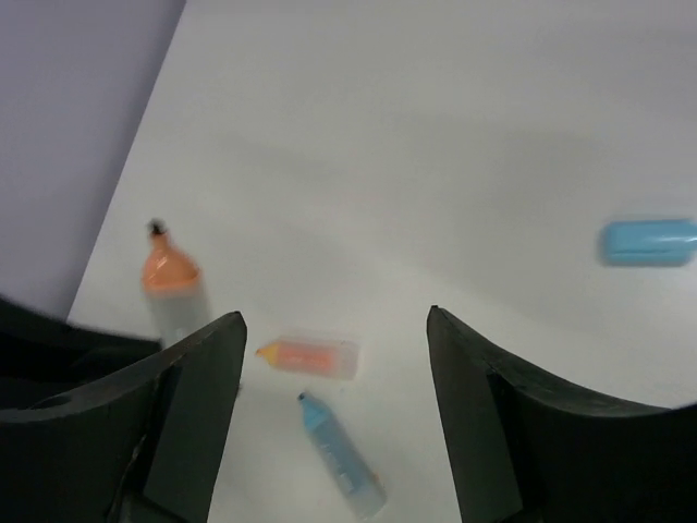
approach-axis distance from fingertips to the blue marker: 1.4 cm
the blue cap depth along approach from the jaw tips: 7.4 cm
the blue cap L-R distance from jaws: 16.6 cm to the right
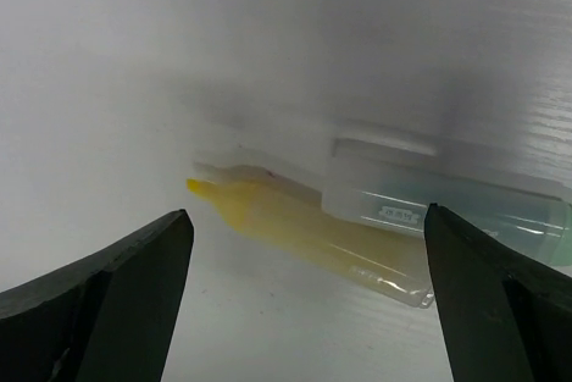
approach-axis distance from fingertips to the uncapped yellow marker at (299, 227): 1.7 cm
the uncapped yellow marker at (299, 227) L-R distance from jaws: 0.4 cm to the left
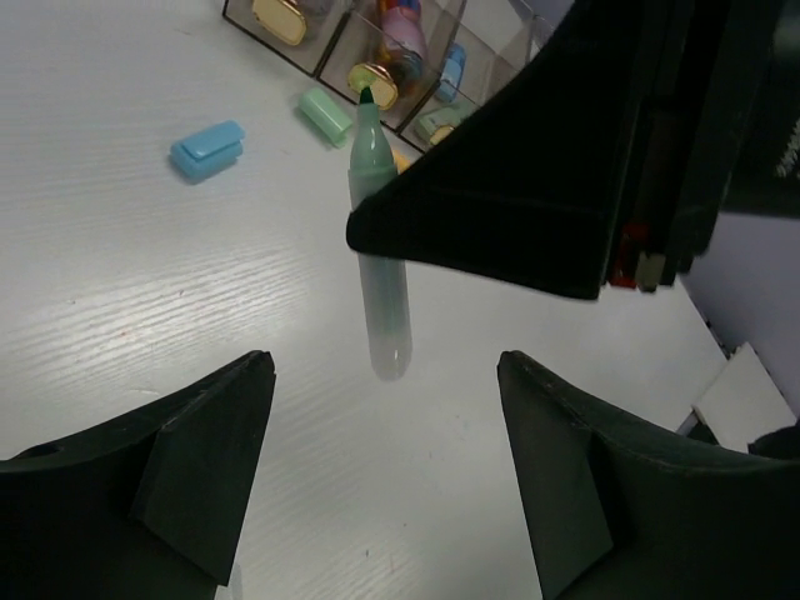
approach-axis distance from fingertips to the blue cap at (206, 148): 17.4 cm
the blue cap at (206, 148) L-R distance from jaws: 11.0 cm to the left
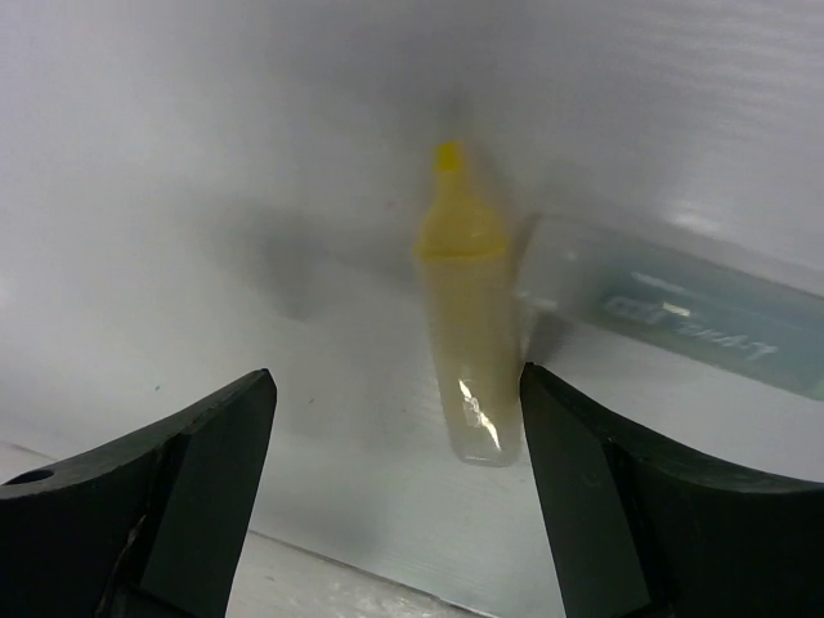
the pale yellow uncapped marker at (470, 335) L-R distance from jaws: 2.1 cm to the right
